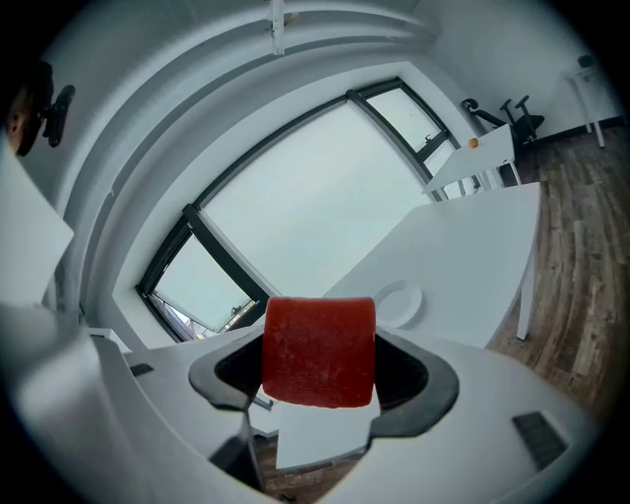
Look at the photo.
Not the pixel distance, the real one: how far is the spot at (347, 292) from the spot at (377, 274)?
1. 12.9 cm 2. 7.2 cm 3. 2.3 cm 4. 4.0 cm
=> 1. 12.9 cm
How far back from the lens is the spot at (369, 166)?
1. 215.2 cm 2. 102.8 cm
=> 2. 102.8 cm
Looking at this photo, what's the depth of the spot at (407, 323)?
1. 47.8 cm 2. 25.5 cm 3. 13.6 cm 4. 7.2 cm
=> 2. 25.5 cm
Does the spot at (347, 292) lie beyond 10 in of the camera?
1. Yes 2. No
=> 1. Yes
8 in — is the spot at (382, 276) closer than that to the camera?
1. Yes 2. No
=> 2. No
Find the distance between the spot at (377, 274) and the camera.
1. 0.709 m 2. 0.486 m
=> 2. 0.486 m
